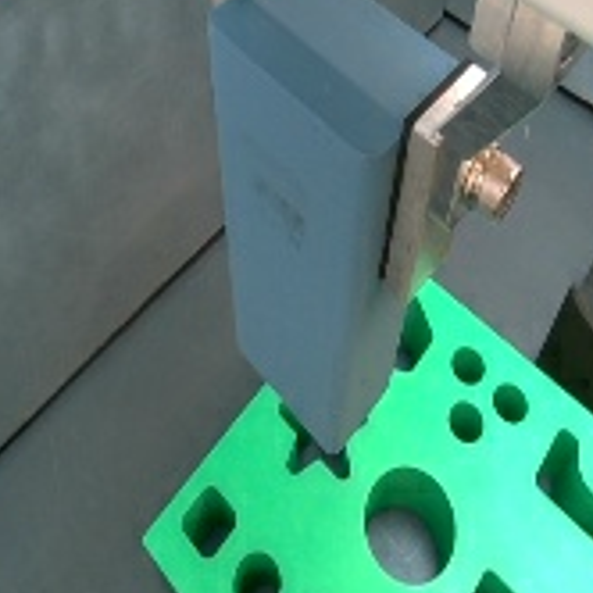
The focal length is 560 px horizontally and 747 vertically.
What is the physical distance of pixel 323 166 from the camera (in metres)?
0.115

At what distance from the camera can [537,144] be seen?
541mm

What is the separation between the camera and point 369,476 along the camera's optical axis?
1.101 ft

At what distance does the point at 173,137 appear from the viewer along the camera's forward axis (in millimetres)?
456

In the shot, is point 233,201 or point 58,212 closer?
point 233,201

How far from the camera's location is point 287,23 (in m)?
0.123

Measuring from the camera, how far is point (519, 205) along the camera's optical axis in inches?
19.81

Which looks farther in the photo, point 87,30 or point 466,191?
point 87,30

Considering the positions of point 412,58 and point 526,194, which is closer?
point 412,58

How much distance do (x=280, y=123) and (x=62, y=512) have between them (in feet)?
1.099

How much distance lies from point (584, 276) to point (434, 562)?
0.233 meters

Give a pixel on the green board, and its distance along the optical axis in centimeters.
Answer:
(437, 537), 35.7 centimeters

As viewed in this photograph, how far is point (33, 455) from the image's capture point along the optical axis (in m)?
0.400

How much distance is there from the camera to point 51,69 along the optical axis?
15.40 inches

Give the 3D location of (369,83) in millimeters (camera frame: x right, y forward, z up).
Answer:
(15, 114, 33)

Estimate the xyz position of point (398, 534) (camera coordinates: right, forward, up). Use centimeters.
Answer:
(6.7, 36.8, -11.7)

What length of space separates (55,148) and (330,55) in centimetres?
34.4

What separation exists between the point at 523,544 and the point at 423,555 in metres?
0.069
